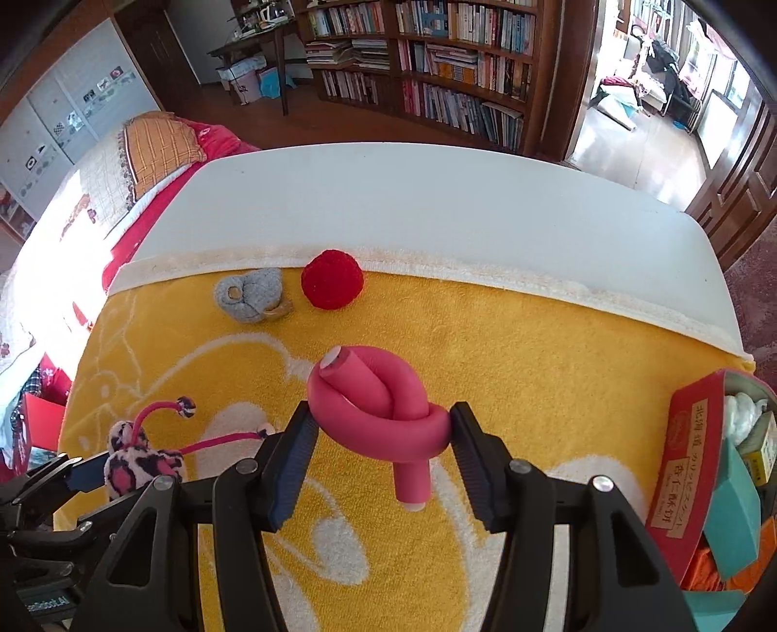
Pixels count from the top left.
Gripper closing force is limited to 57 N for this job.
The red pompom ball at (x=331, y=280) less wide than 10 cm? True or false?
=> True.
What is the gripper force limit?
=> The gripper closing force is limited to 57 N.
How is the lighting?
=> Bright, with overexposed patches at the left and in the doorway.
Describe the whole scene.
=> A black two-jawed gripper holds a knotted pink tube above a white table partly covered by a yellow cloth with pale patterns. A red fuzzy ball, a grey soft item and a pink-and-black spotted plush toy lie on the cloth, with a red box of assorted items at the right. Behind the table are a bed, full bookshelves and a doorway to a bright room.
Please tell me how long the knotted pink foam tube at (x=379, y=413) is.
=> 5.6 cm.
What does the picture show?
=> A robot-style gripper holds a knotted pink tube over a table with a yellow cloth in a home.
